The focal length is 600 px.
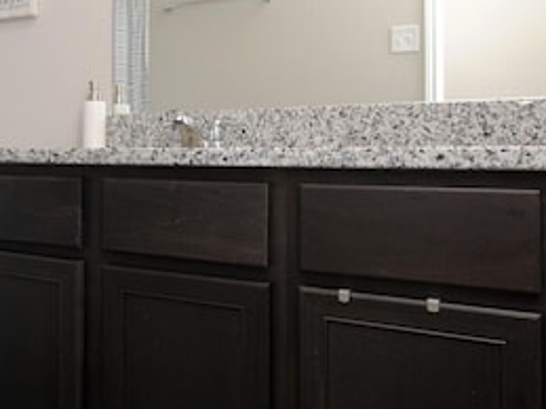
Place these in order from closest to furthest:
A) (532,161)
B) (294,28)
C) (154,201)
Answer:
(532,161) < (154,201) < (294,28)

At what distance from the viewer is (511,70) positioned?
55.3 inches

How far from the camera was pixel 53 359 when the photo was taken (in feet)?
4.17

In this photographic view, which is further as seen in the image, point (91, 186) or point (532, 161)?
point (91, 186)

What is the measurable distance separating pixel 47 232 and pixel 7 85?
0.92 metres

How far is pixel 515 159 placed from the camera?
94cm

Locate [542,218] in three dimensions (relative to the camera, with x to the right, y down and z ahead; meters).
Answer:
(0.37, 0.01, 0.95)

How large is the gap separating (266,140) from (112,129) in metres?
0.49

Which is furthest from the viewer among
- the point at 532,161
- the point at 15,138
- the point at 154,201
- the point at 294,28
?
the point at 15,138

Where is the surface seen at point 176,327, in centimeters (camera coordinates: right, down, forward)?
(-19, 23, 117)

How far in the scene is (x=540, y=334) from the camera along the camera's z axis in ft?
3.15

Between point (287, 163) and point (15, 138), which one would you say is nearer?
point (287, 163)

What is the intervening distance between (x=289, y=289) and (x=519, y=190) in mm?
386

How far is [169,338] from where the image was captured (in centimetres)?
117

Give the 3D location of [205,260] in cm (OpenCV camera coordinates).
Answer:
(-13, 10, 113)

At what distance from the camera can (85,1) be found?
5.86ft

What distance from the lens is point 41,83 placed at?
1875mm

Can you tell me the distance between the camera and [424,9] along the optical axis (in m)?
1.48

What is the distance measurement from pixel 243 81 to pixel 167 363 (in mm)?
788

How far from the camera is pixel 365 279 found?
1035mm

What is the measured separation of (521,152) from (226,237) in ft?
1.59

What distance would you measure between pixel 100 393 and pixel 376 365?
563mm

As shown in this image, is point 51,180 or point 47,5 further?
point 47,5
